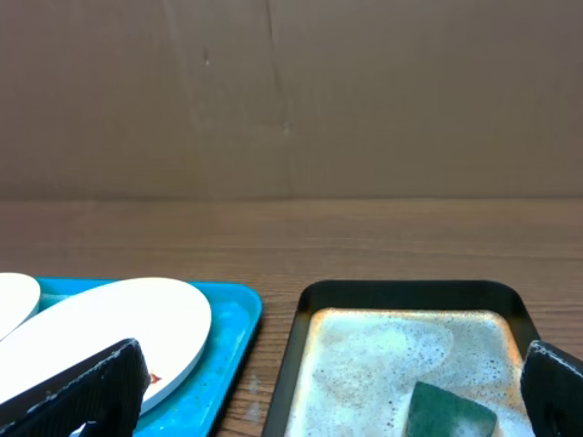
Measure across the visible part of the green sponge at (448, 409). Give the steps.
Real size ≈ 4.9 cm
Edges: (409, 409), (490, 409)
Apparent size = 490 − 409 = 81 px
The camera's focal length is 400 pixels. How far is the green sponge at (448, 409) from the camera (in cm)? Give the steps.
Depth = focal length × real size / apparent size = 400 × 4.9 / 81 = 24.2 cm
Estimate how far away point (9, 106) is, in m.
0.666
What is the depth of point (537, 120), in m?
0.543
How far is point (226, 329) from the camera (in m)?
0.372
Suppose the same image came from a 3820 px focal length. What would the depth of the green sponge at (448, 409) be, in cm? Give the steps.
Depth = focal length × real size / apparent size = 3820 × 4.9 / 81 = 231.1 cm
